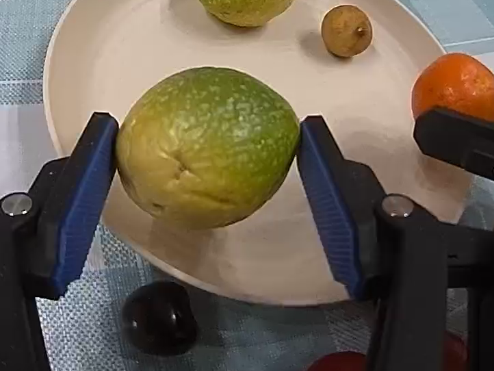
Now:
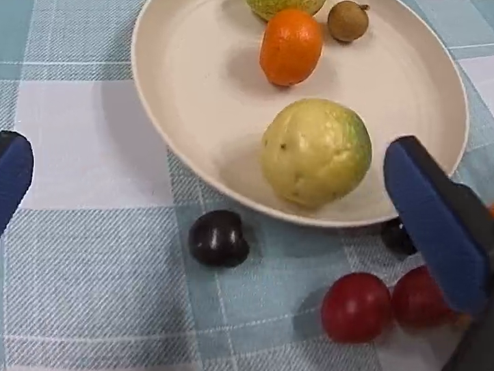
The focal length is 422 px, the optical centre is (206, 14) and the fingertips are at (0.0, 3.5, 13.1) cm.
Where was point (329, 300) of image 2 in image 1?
out of view
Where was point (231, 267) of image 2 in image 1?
[179, 353]
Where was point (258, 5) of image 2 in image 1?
[211, 3]
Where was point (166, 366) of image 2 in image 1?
out of view
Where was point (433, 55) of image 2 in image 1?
[430, 59]
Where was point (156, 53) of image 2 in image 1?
[83, 65]
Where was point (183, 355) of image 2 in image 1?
out of view
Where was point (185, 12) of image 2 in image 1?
[123, 13]
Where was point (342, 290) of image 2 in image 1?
out of view
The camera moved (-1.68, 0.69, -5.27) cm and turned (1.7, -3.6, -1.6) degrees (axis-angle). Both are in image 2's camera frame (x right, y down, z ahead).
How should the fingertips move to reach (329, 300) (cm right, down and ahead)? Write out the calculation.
Same point in image 1: out of view, so can't triangulate
Estimated depth: about 14.2 cm
Right of the camera: about 5.2 cm
Down from the camera: about 12.0 cm
From the fingertips = (right, down, depth) - fingertips = (5.2, 12.0, 14.2) - (0.0, 3.5, 13.1) = (5.2, 8.5, 1.1) cm
Between the fingers? no
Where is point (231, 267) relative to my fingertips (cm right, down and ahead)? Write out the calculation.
Same point in image 1: (179, 353)
Lens distortion: too large to triangulate
Estimated depth: about 16.6 cm
Right of the camera: about 1.1 cm
Down from the camera: about 11.5 cm
From the fingertips = (right, down, depth) - fingertips = (1.1, 11.5, 16.6) - (0.0, 3.5, 13.1) = (1.1, 8.0, 3.5) cm
Between the fingers? no
